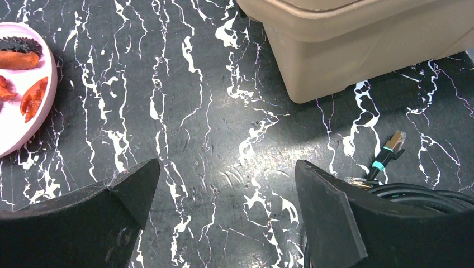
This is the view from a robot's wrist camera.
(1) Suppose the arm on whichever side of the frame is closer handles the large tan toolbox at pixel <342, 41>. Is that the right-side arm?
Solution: Yes.
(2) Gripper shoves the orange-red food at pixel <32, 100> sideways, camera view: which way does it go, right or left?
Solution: Left.
